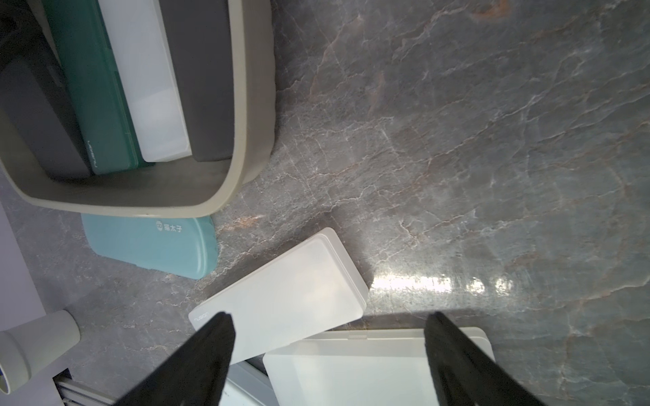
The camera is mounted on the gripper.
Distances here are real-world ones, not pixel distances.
The straight-line distance between the spot at pixel (112,75) and the spot at pixel (365,158) is 23.5 centimetres.
Measured in 3D, the distance from the spot at pixel (512,77) to the spot at pixel (269,199) is 19.3 centimetres.
The depth of the spot at pixel (112,75) is 20.3 centimetres.
By my estimate, the spot at pixel (269,199) is 21.2 centimetres from the camera.
Along the camera's viewing axis, the spot at pixel (584,304) is 14.6 centimetres out.
